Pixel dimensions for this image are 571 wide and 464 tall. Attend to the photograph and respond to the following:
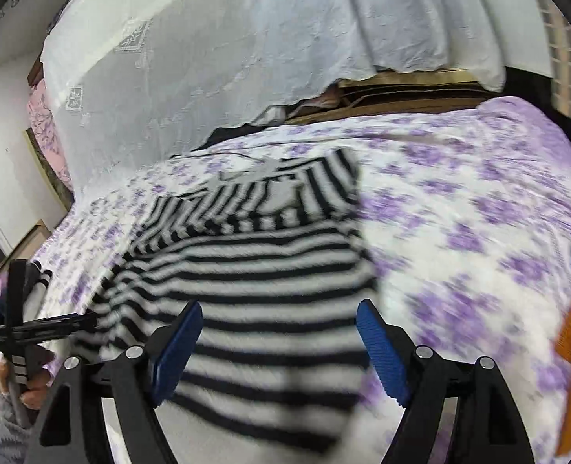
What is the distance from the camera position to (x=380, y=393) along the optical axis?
118mm

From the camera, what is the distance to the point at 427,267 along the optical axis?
0.590ft

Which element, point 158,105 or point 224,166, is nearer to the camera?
point 224,166

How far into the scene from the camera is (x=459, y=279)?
158 mm

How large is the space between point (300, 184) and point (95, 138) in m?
1.066

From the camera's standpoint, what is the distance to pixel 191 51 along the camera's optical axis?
1.957 ft

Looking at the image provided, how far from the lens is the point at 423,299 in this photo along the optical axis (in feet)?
0.519

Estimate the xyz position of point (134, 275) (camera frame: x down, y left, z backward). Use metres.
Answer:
(0.060, 0.214, -0.293)

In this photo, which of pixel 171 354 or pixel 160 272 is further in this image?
pixel 160 272

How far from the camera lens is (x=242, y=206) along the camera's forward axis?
0.341m

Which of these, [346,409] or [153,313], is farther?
[153,313]

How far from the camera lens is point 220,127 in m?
0.776

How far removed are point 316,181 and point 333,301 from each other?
0.681 ft

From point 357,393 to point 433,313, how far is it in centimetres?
7.9

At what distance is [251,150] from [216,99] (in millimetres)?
342

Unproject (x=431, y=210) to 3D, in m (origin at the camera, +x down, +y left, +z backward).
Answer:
(-0.025, -0.163, -0.235)

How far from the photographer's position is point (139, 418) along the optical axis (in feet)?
0.130

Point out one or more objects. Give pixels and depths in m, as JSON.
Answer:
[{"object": "floral bedspread", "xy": [456, 216], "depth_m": 0.215}]
